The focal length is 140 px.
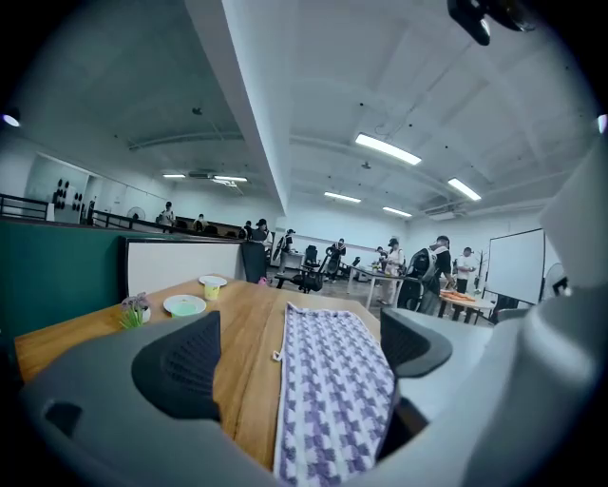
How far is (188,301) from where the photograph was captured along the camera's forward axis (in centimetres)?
42.9

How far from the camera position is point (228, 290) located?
653 millimetres

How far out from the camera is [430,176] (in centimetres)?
323.3

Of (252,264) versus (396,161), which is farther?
(396,161)

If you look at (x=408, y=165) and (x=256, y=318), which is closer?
(x=256, y=318)

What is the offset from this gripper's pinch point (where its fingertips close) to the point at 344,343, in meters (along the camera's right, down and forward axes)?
(0.125, 0.277, 0.301)

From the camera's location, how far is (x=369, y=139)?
1.896 m

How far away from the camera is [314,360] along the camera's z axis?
32.2 cm

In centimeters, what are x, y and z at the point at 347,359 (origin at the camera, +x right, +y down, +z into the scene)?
(12.3, 32.8, 33.7)

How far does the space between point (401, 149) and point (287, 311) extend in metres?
2.905

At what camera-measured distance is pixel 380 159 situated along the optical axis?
10.682 feet

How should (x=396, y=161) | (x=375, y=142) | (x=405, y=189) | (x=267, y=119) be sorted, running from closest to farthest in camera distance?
1. (x=267, y=119)
2. (x=375, y=142)
3. (x=396, y=161)
4. (x=405, y=189)

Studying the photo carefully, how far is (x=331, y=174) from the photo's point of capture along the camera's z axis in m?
4.636

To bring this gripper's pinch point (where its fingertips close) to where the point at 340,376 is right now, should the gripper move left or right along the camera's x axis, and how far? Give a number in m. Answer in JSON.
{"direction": "right", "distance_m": 0.080}

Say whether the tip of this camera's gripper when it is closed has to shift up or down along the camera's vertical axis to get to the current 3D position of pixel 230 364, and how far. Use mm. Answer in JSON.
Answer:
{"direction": "down", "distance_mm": 221}

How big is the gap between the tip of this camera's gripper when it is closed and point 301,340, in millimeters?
386

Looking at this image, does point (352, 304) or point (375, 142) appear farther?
point (375, 142)

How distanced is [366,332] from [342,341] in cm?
14.3

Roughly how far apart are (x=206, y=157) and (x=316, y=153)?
12.881 ft

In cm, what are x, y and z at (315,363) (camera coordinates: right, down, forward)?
(3.0, 30.9, 30.7)

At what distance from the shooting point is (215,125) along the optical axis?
2.643 meters

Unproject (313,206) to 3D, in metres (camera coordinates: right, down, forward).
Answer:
(0.365, -1.583, 5.840)

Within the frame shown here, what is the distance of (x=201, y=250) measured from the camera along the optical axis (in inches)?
29.33

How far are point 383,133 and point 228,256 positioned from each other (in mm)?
3729

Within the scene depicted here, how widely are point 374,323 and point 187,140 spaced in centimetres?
576.5

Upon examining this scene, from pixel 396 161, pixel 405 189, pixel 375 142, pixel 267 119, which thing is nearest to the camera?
pixel 267 119

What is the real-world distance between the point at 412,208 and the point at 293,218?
5.234 metres
